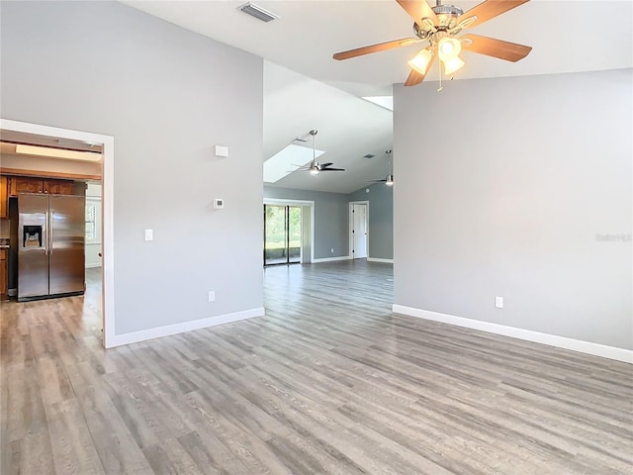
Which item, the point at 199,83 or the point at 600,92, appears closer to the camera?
the point at 600,92

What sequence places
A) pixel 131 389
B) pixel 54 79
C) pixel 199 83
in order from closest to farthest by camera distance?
pixel 131 389 < pixel 54 79 < pixel 199 83

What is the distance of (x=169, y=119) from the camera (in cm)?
390

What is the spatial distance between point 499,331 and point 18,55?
5.48 m

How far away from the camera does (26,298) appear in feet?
19.2

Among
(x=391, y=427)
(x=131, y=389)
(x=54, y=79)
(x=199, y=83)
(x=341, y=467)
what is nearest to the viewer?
(x=341, y=467)

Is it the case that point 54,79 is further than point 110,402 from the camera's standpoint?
Yes

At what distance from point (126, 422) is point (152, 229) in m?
2.11

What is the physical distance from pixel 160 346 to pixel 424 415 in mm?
2666

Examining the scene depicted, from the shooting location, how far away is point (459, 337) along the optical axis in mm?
3914

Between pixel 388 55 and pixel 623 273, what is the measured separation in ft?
10.6

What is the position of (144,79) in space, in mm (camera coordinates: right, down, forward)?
(-1832, -1684, 3723)

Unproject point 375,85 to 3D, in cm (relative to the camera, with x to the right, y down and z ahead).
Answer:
(83, -215, 493)

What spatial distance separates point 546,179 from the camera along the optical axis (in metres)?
3.71

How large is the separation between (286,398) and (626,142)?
3825mm

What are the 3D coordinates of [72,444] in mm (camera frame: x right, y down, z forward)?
(-1411, 1199, 2018)

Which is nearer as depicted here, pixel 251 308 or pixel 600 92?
pixel 600 92

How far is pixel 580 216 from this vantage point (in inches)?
138

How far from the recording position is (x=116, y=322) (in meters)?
3.61

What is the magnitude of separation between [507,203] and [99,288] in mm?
7491

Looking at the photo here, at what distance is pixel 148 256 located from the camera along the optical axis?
3812 mm

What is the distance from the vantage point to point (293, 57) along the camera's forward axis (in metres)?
4.21

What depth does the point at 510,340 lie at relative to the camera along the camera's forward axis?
3.82 m
